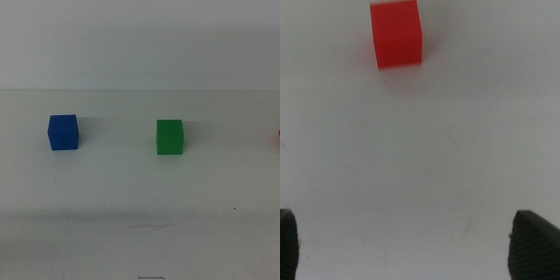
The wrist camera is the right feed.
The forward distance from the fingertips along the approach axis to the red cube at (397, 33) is 10.2 in.
